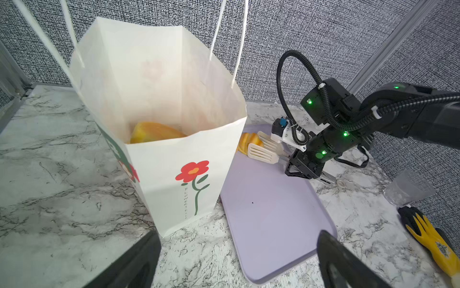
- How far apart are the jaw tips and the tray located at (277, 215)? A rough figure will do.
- Around 33 cm.
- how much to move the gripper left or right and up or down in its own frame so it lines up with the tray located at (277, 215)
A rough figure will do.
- 10 cm right, then 23 cm down.
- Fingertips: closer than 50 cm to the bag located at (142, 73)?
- Yes.
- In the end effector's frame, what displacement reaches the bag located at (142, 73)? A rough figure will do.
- 15 cm left, then 7 cm up, then 22 cm forward.
